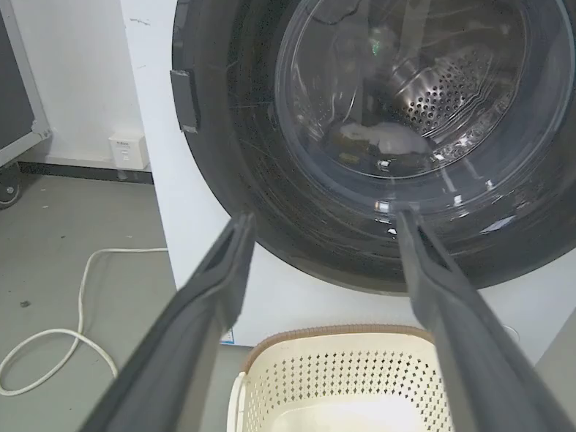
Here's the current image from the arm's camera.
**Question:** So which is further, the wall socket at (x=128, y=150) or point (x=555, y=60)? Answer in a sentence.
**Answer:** Of the wall socket at (x=128, y=150) and point (x=555, y=60), the one with the larger depth is the wall socket at (x=128, y=150).

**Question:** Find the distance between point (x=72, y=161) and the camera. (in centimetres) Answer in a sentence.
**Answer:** From the lens, point (x=72, y=161) is about 117 centimetres away.

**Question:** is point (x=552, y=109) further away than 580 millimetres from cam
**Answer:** no

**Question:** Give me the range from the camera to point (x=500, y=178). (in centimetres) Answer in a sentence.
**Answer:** The z-distance from the camera to point (x=500, y=178) is 39 centimetres.

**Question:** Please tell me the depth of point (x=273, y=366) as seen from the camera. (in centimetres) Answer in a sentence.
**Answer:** From the lens, point (x=273, y=366) is about 53 centimetres away.

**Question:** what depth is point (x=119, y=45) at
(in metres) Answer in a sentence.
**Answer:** From the viewpoint of this photo, point (x=119, y=45) is 0.93 metres away.

